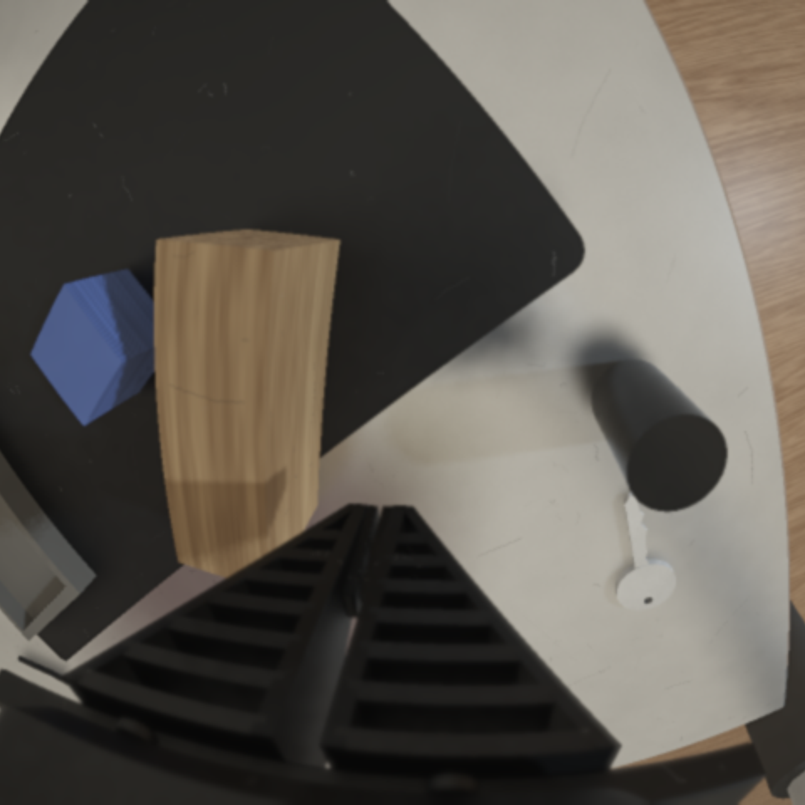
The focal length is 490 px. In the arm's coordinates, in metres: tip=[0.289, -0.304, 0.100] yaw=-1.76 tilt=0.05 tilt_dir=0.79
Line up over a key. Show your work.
Key: pixel (643, 571)
Spot straight below the gripper: (418, 412)
Error right in the picture ≈ 0.084 m
Error up in the picture ≈ -0.062 m
Picture right, in the arm's axes = (cos(yaw), sin(yaw)) = (cos(-1.76), sin(-1.76)) = (-0.188, -0.982)
Picture up, in the arm's axes = (-sin(yaw), cos(yaw)) = (0.982, -0.188)
Move = error right × picture right + error up × picture up = 0.084 × (-0.188, -0.982) + (-0.062) × (0.982, -0.188) = (-0.077, -0.071) m
Target = tip + move = (0.289, -0.304) + (-0.077, -0.071) = (0.212, -0.375) m
Distance to move = √((-0.077)² + (-0.071)²) = 0.105 m
Lined up before moving (within 0.02 m)? 0.105 ≥ 0.02, so no
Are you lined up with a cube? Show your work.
Cube: pixel (98, 342)
Spot straight below the gripper: (418, 412)
Error right in the picture ≈ -0.094 m
Error up in the picture ≈ 0.032 m
Picture right, in the arm's axes = (cos(yaw), sin(yaw)) = (cos(-1.76), sin(-1.76)) = (-0.188, -0.982)
Picture up, in the arm's axes = (-sin(yaw), cos(yaw)) = (0.982, -0.188)
Move = error right × picture right + error up × picture up = -0.094 × (-0.188, -0.982) + 0.032 × (0.982, -0.188) = (0.049, 0.086) m
Target = tip + move = (0.289, -0.304) + (0.049, 0.086) = (0.338, -0.218) m
Distance to move = √(0.049² + 0.086²) = 0.099 m
Lined up (within 0.02 m)? 0.099 ≥ 0.02, so no
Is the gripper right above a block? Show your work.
Block: pixel (240, 388)
Spot straight below the gripper: (418, 412)
Error right in the picture ≈ -0.035 m
Error up in the picture ≈ 0.024 m
Picture right, in the arm's axes = (cos(yaw), sin(yaw)) = (cos(-1.76), sin(-1.76)) = (-0.188, -0.982)
Picture up, in the arm's axes = (-sin(yaw), cos(yaw)) = (0.982, -0.188)
Move = error right × picture right + error up × picture up = -0.035 × (-0.188, -0.982) + 0.024 × (0.982, -0.188) = (0.030, 0.030) m
Target = tip + move = (0.289, -0.304) + (0.030, 0.030) = (0.319, -0.274) m
Distance to move = √(0.030² + 0.030²) = 0.042 m
Lined up (within 0.02 m)? 0.042 ≥ 0.02, so no
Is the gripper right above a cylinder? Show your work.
Cylinder: pixel (658, 436)
Spot straight below the gripper: (418, 412)
Error right in the picture ≈ 0.061 m
Error up in the picture ≈ 0.014 m, ignoring height (the point only appears below the landing spot because of the viewpoint)
Picture right, in the arm's axes = (cos(yaw), sin(yaw)) = (cos(-1.76), sin(-1.76)) = (-0.188, -0.982)
Picture up, in the arm's axes = (-sin(yaw), cos(yaw)) = (0.982, -0.188)
Move = error right × picture right + error up × picture up = 0.061 × (-0.188, -0.982) + 0.014 × (0.982, -0.188) = (0.002, -0.063) m
Target = tip + move = (0.289, -0.304) + (0.002, -0.063) = (0.291, -0.367) m
Distance to move = √(0.002² + (-0.063)²) = 0.063 m
Lined up (within 0.02 m)? 0.063 ≥ 0.02, so no
